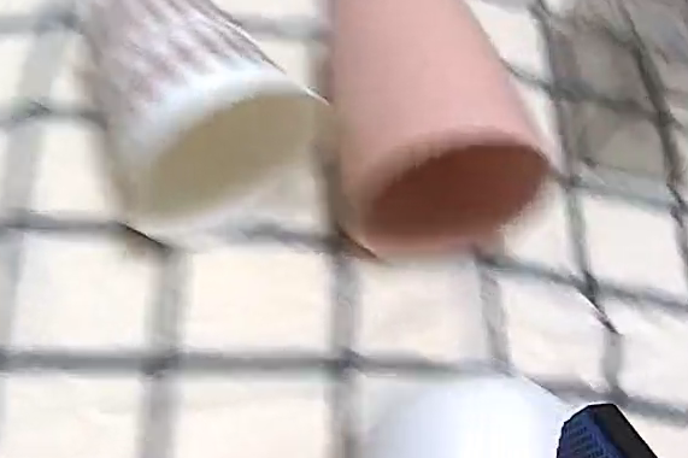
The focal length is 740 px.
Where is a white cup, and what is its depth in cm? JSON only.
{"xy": [204, 119], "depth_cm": 22.6}
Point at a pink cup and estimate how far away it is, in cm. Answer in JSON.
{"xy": [405, 141], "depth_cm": 22.9}
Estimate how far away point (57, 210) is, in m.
0.27
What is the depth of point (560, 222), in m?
0.30
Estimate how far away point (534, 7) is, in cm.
36.5
